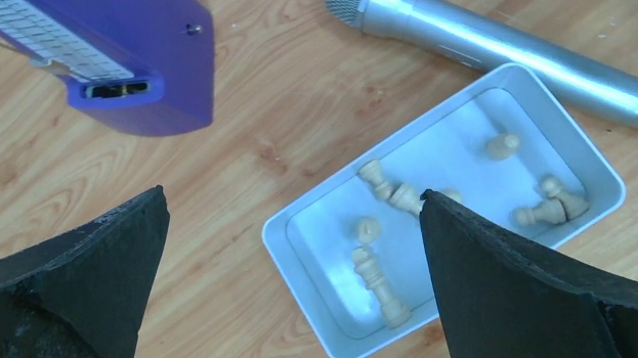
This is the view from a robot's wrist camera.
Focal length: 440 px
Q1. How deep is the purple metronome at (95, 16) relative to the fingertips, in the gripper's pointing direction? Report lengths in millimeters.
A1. 134 millimeters

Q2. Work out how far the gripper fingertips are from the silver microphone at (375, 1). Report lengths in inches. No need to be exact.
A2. 8 inches

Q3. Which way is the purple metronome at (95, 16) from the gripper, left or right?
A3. Left

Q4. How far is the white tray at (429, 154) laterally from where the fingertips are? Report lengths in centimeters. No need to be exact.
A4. Right: 9 centimeters

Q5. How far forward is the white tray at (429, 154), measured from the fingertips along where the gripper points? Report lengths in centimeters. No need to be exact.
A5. 11 centimeters

